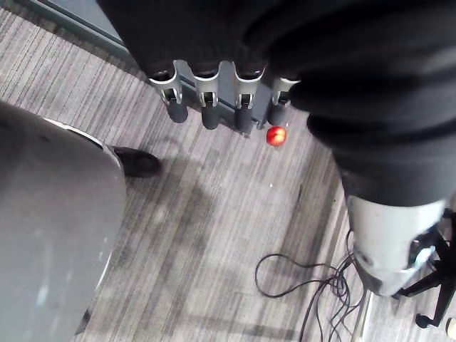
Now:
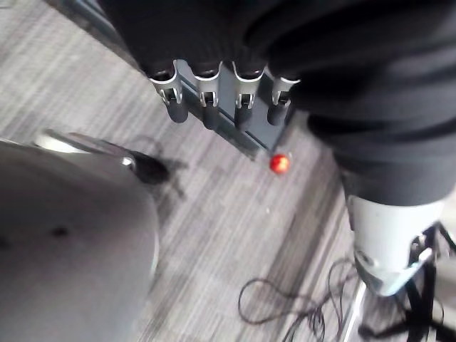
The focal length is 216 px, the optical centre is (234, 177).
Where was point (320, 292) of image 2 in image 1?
[339, 258]
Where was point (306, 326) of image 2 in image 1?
[329, 292]
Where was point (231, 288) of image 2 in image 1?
[246, 267]
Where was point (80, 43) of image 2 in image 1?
[51, 46]
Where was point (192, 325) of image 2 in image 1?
[212, 307]
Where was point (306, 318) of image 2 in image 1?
[329, 285]
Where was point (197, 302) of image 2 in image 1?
[213, 284]
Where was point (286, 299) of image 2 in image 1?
[304, 269]
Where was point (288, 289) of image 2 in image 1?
[305, 259]
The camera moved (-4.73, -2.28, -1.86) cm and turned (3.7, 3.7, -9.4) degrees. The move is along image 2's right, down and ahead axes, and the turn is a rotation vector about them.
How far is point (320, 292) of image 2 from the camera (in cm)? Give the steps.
In image 1: (339, 258)
Lens distortion: small
With the camera's turn undone = (339, 258) rotated by (-3.7, -3.7, 9.4) degrees = (309, 287)
Shift in x = 309 - 320 = -11 px
Pixels from centre = 309 - 234 = 75 px
Depth = (focal length * move right - pixels from centre * move ahead) / shift = (216 * (-4.73) - 75 * (-1.86)) / (-11) = (-1021.68 - (-139.5)) / (-11) = -882.18 / (-11) = 80.2 cm
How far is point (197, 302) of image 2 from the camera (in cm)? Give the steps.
In image 1: (213, 284)
Lens distortion: small
With the camera's turn undone = (213, 284) rotated by (-3.7, -3.7, 9.4) degrees = (179, 297)
Shift in x = 179 - 197 = -18 px
Pixels from centre = 179 - 234 = -55 px
Depth = (focal length * move right - pixels from centre * move ahead) / shift = (216 * (-4.73) - (-55) * (-1.86)) / (-18) = (-1021.68 - 102.3) / (-18) = -1123.98 / (-18) = 62.4 cm
